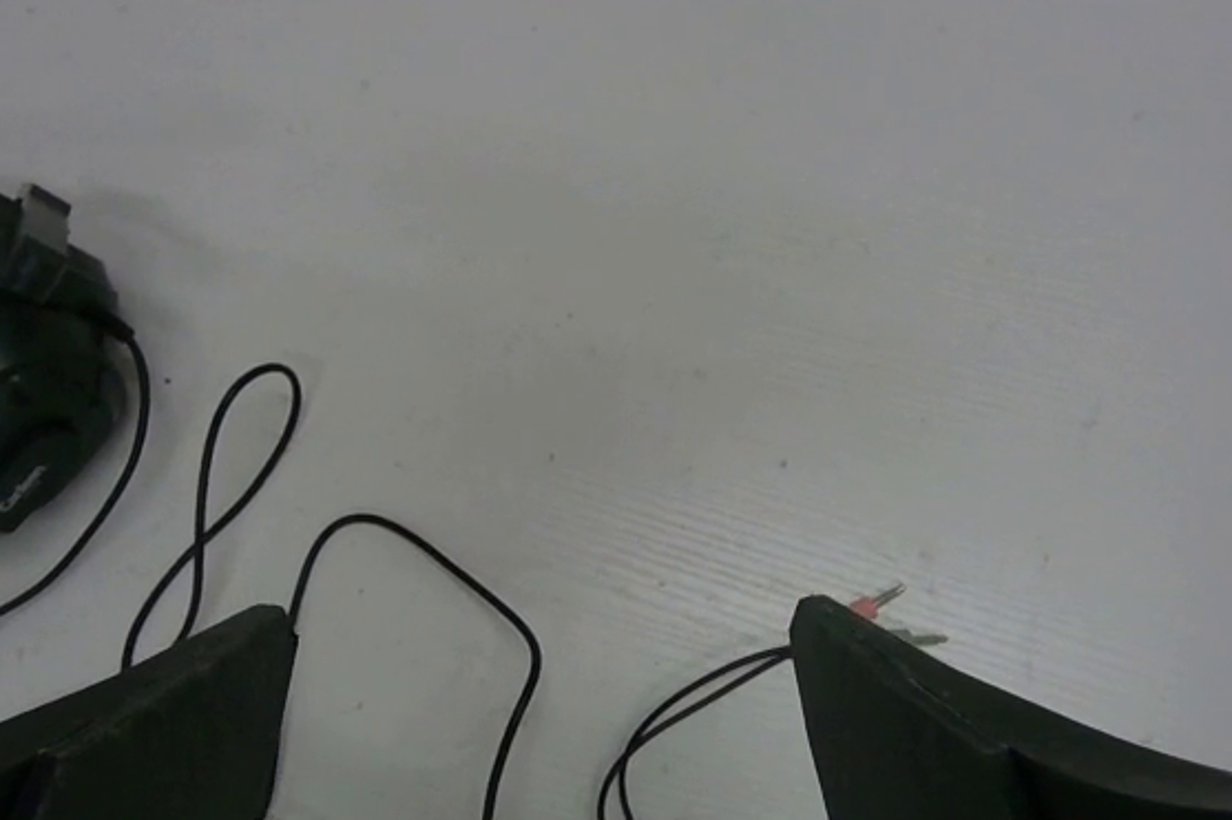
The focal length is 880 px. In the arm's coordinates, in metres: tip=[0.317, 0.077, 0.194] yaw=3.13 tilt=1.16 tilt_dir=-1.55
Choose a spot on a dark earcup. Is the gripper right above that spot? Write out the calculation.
Dark earcup: pixel (3, 401)
Where the gripper would land: (595, 695)
Error right in the image ≈ -0.193 m
Error up in the image ≈ 0.095 m
Image right, in the arm's axes = (cos(yaw), sin(yaw)) = (cos(3.13), sin(3.13)) = (-1.000, 0.012)
Image up, in the arm's axes = (-sin(yaw), cos(yaw)) = (-0.012, -1.000)
Move = error right × image right + error up × image up = -0.193 × (-1.000, 0.012) + 0.095 × (-0.012, -1.000) = (0.192, -0.097) m
Goal = tip + move = (0.317, 0.077) + (0.192, -0.097) = (0.509, -0.020) m
Length of the move = √(0.192² + (-0.097)²) = 0.215 m
Lined up (within 0.02 m)? 0.215 ≥ 0.02, so no
